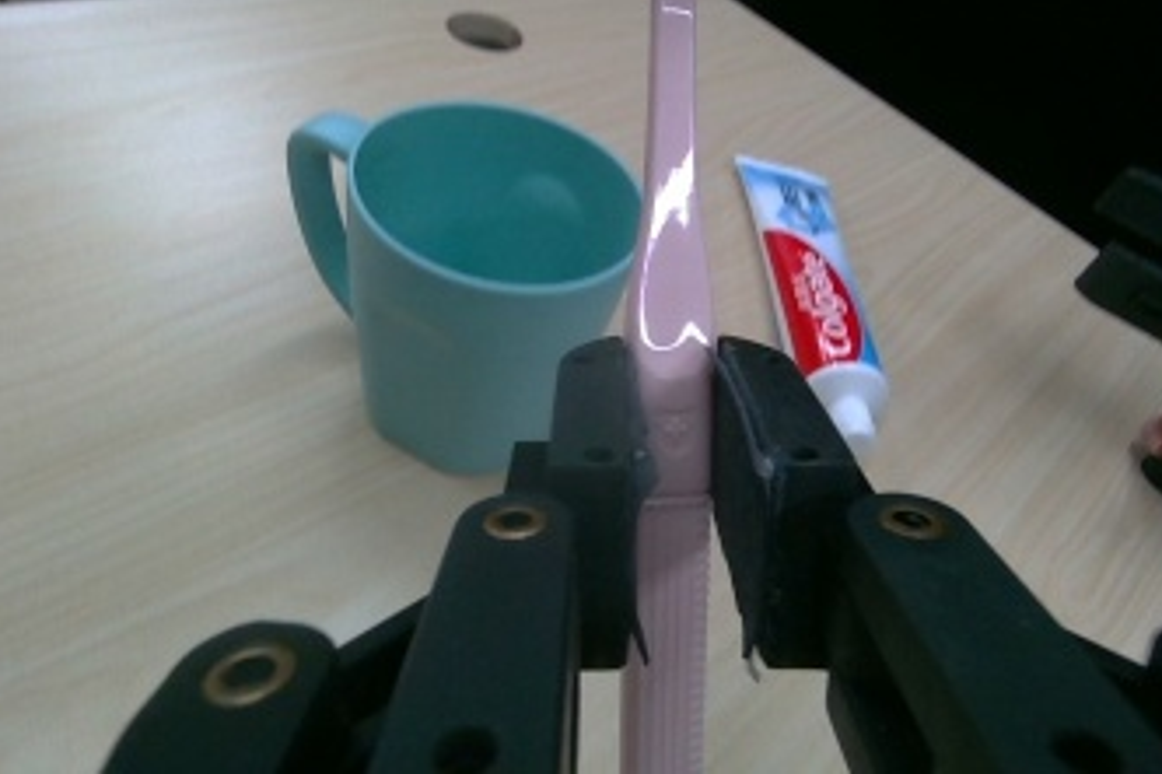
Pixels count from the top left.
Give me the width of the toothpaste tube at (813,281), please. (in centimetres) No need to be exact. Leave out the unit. 4
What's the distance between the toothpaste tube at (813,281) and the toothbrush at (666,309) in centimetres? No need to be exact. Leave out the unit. 27
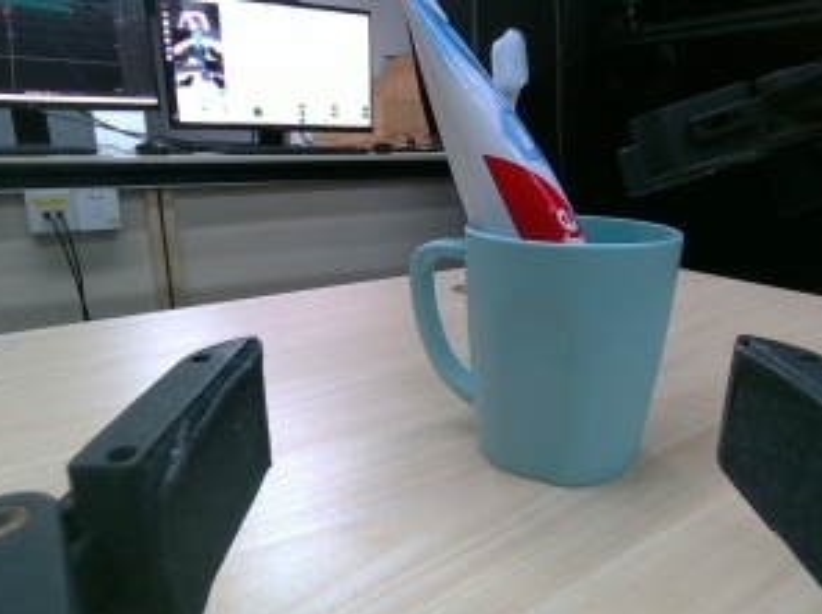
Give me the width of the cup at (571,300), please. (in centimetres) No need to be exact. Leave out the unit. 10
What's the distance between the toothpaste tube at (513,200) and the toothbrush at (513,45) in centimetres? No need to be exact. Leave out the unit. 11
